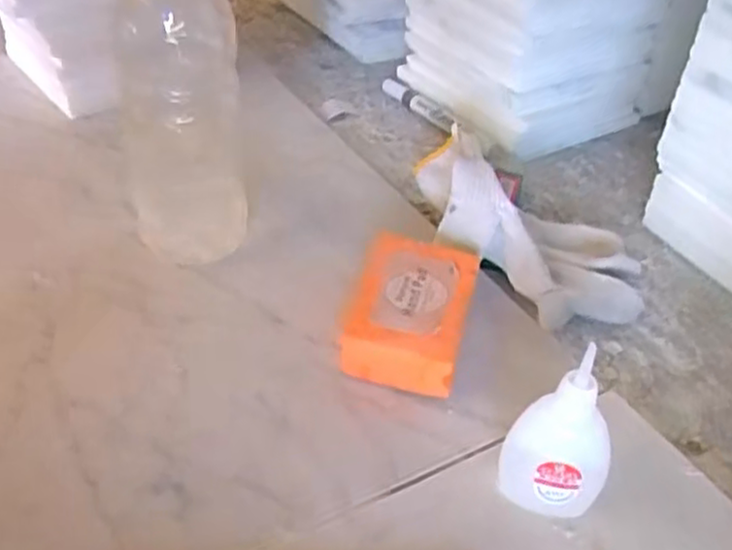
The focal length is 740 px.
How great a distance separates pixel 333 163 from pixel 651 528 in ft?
1.148

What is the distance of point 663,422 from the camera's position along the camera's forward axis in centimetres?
39.3

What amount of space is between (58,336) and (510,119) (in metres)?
0.367

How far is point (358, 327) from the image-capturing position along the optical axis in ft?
1.252

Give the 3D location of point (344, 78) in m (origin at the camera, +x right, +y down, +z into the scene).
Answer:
(-0.021, -0.191, 0.721)

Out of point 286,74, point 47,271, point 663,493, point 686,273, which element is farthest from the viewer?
point 286,74

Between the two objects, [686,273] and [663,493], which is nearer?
[663,493]

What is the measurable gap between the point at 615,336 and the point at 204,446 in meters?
0.246

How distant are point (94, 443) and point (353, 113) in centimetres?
39.0

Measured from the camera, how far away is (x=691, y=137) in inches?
19.23

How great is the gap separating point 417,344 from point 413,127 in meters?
0.303

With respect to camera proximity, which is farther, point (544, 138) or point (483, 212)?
point (544, 138)

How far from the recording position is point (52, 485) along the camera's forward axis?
1.072 ft

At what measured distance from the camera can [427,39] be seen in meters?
0.625

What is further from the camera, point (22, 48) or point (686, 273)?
point (22, 48)

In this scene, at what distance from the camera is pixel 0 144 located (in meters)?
0.571

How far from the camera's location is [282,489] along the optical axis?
34.1cm

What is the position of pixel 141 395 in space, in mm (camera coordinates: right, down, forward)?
(-113, 61, 374)

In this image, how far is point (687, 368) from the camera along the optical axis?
0.430 meters

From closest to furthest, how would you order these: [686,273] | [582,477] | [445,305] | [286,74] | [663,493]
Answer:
[582,477]
[663,493]
[445,305]
[686,273]
[286,74]

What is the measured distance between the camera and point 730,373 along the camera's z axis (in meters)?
0.429

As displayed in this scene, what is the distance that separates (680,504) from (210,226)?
0.299 metres

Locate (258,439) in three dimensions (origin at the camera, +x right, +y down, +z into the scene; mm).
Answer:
(-52, 80, 360)
